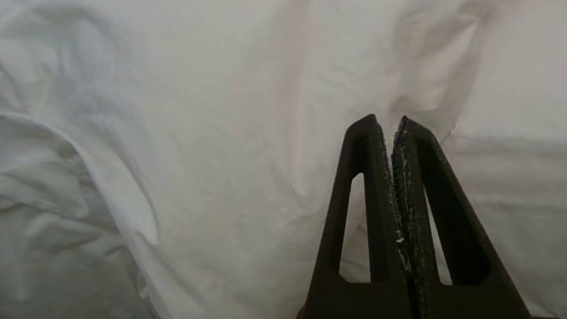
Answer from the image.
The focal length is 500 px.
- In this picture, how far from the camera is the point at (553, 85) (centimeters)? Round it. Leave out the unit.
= 37
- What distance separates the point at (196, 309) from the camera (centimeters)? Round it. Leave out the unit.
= 35
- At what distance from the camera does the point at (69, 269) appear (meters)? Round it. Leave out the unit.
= 0.50
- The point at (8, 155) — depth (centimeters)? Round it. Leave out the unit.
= 42
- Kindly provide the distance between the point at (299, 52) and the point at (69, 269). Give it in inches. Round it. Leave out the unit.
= 12
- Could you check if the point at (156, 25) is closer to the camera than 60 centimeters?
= Yes
